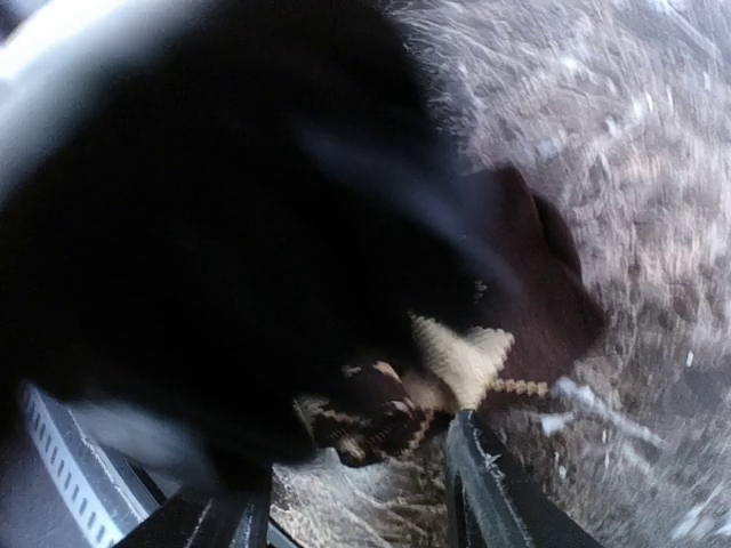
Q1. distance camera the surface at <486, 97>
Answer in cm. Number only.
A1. 15.5

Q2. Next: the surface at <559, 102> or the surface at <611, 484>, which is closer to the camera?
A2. surface at <611, 484>

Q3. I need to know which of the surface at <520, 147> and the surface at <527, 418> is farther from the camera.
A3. surface at <520, 147>

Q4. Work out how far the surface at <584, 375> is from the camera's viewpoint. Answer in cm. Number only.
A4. 12.0

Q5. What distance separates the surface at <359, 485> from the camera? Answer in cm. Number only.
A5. 13.5

